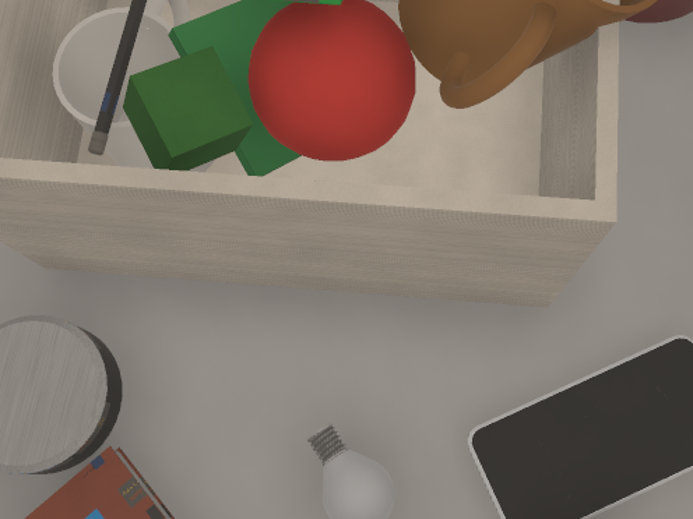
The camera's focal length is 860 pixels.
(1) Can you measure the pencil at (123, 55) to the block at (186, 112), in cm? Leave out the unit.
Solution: 6.9
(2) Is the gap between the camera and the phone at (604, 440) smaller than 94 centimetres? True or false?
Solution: True
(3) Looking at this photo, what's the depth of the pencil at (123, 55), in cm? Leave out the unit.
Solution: 43.6
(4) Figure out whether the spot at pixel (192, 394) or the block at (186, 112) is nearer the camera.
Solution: block at (186, 112)
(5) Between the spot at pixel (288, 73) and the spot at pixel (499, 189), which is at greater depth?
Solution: spot at pixel (499, 189)
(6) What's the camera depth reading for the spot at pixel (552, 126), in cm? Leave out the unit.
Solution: 47.3
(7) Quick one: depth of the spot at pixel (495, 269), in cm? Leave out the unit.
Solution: 42.5
